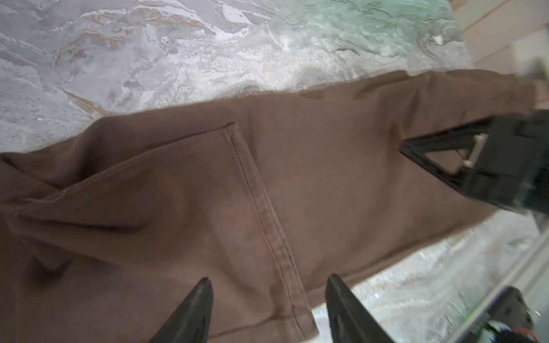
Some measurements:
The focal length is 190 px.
Looking through the camera, the surface at 239,238 is about 204 mm away.
The surface at 399,110 and the surface at 377,117 sit about 40 mm from each other.
The camera depth at the surface at 97,293 is 165 mm.
The direct distance between the surface at 473,165 and the surface at 239,238 works out to 219 mm.
In this image, the depth of the surface at 377,117 is roughly 267 mm.
